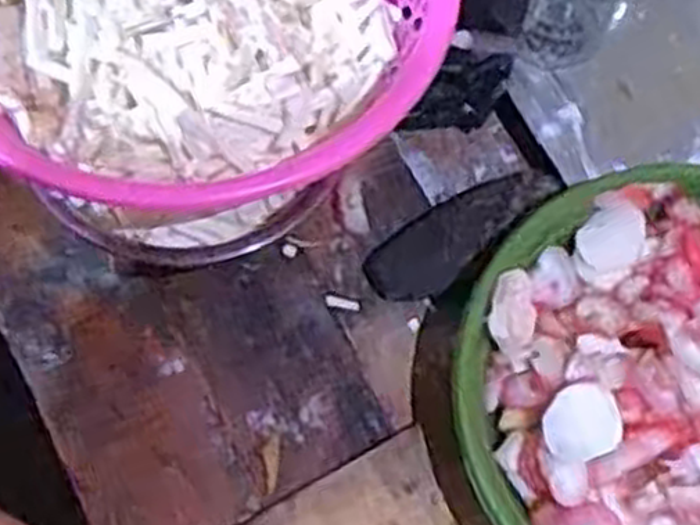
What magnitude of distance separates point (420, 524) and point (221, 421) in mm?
124

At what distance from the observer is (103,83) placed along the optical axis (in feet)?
1.696

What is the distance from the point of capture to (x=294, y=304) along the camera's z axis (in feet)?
2.059

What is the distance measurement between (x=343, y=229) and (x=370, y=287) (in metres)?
0.044

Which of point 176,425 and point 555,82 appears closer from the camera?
point 176,425

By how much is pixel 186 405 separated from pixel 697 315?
28.1 centimetres

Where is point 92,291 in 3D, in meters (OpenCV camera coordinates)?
(-0.149, 0.016, 0.632)

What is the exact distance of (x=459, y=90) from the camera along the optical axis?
0.625m

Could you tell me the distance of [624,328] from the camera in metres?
0.549

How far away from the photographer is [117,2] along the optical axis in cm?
51.7

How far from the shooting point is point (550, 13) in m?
0.648

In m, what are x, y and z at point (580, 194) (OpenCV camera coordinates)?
(0.123, -0.037, 0.574)

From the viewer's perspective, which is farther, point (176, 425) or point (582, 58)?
point (582, 58)

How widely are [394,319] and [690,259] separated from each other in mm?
171

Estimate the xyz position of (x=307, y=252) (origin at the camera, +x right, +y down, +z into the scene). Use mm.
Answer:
(-25, -6, 645)

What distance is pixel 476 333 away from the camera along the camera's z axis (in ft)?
1.762

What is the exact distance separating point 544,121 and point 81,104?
10.72 inches

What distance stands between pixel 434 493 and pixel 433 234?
144mm

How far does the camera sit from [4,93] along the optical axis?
1.703 feet

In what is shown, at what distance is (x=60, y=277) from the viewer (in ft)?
2.075
